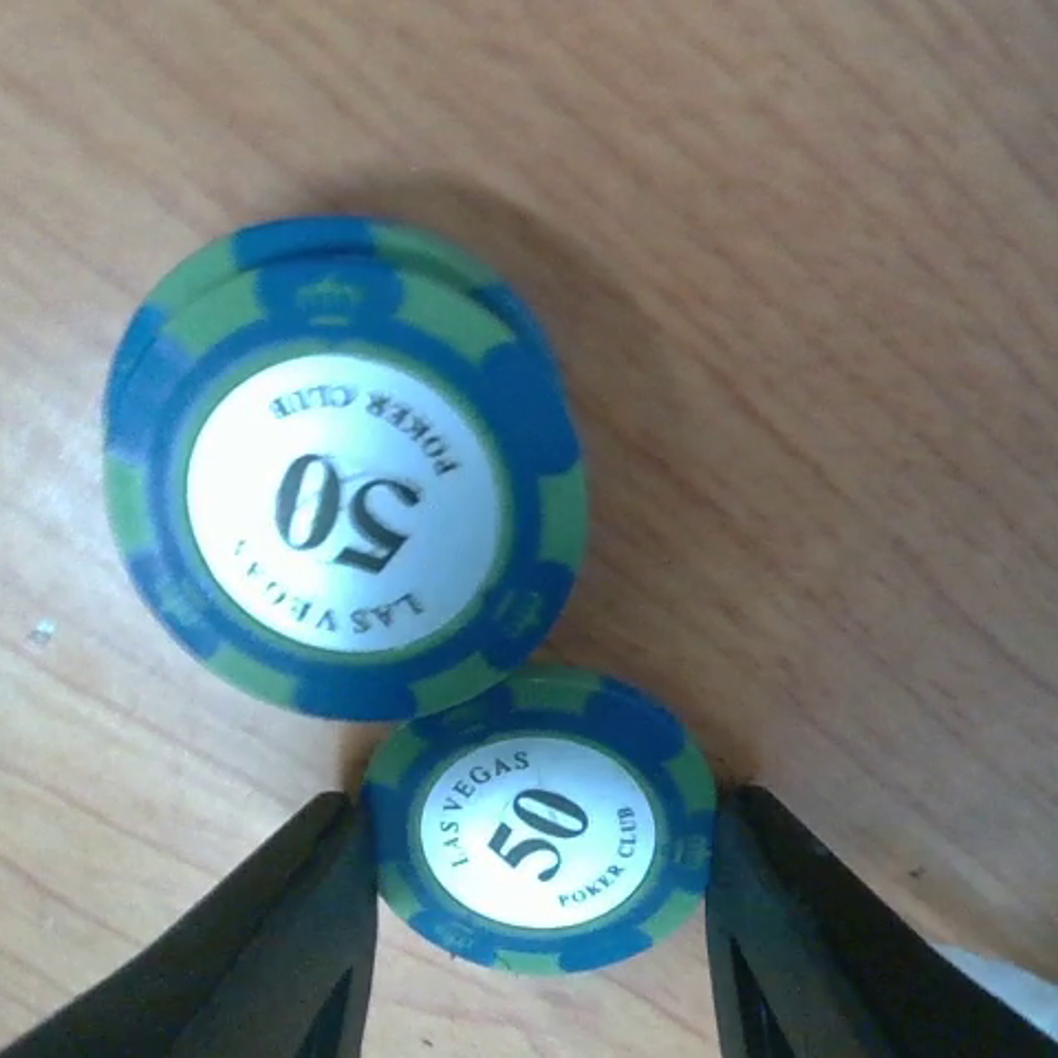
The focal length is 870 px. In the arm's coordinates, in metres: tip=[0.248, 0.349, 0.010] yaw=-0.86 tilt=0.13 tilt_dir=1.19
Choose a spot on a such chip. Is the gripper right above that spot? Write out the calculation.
Such chip: pixel (545, 810)
Where the gripper would land: (539, 833)
Error right in the picture ≈ 0.001 m
Error up in the picture ≈ 0.009 m
Picture right, in the arm's axes = (cos(yaw), sin(yaw)) = (cos(-0.86), sin(-0.86)) = (0.652, -0.758)
Picture up, in the arm's axes = (-sin(yaw), cos(yaw)) = (0.758, 0.652)
Move = error right × picture right + error up × picture up = 0.001 × (0.652, -0.758) + 0.009 × (0.758, 0.652) = (0.007, 0.005) m
Target = tip + move = (0.248, 0.349) + (0.007, 0.005) = (0.255, 0.354) m
Length of the move = √(0.007² + 0.005²) = 0.009 m
Lined up (within 0.02 m)? 0.009 < 0.02, so yes
